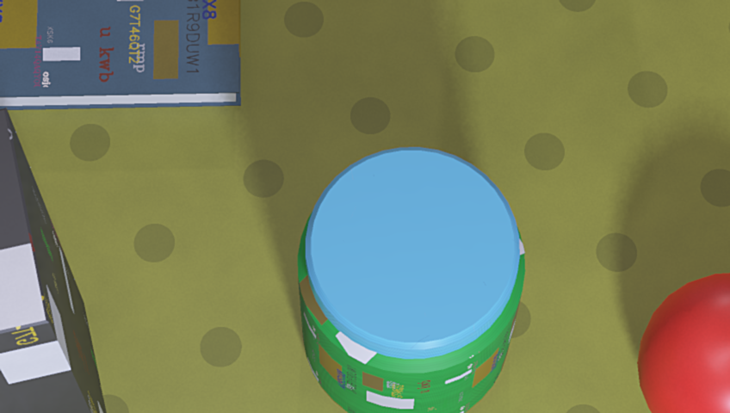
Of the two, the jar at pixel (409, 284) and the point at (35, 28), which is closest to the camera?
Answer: The jar at pixel (409, 284) is nearer.
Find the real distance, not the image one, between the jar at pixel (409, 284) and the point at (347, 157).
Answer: 0.142 m or so.
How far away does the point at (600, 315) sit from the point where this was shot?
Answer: About 0.848 m.
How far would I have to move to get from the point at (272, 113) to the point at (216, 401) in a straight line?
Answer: That's roughly 0.124 m.
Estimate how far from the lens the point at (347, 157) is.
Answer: Approximately 0.870 m.
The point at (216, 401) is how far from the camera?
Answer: I'd estimate 0.835 m.
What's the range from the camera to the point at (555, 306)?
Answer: 0.849 m, roughly.
